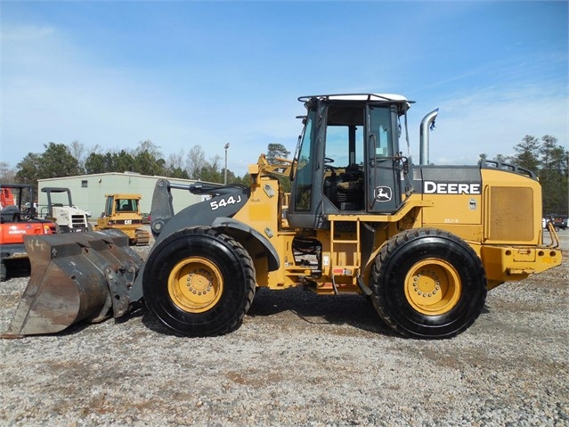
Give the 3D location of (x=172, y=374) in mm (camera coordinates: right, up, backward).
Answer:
(-1034, -1485, -3859)

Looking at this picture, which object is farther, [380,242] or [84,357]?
[380,242]

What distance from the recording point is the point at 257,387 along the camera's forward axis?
3.63m

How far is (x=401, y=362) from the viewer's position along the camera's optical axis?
4180 mm

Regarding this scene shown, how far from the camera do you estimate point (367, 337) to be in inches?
194

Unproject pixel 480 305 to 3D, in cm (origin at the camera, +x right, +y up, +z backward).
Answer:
(227, -106, -486)

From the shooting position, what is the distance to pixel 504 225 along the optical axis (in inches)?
211

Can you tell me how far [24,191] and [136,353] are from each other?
494 inches

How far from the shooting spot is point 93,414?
10.5ft

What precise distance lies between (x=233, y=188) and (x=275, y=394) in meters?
2.99

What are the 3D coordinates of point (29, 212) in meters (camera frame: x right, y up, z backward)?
(-6.67, 0.02, -10.97)

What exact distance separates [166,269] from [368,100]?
326 centimetres

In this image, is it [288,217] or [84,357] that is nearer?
[84,357]

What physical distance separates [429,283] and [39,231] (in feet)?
28.1

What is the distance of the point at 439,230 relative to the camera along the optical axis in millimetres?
5000

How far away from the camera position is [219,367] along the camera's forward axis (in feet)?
13.2

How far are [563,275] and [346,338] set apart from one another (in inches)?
287

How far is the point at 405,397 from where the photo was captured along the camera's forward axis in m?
3.49

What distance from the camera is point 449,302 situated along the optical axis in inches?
196

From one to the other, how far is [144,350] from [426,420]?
2.86 metres
